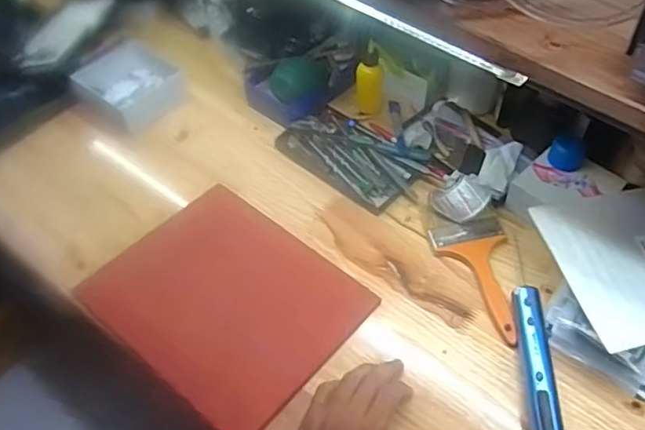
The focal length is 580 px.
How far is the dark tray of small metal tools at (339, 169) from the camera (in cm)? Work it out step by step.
Edge pixels: (293, 123), (404, 193)
True span ≈ 16.6 cm
Span in pixels = √((404 − 293)² + (193 − 123)²) = 131 px
Distance = focal length × true span / span in pixels = 580 × 16.6 / 131 = 73.5 cm
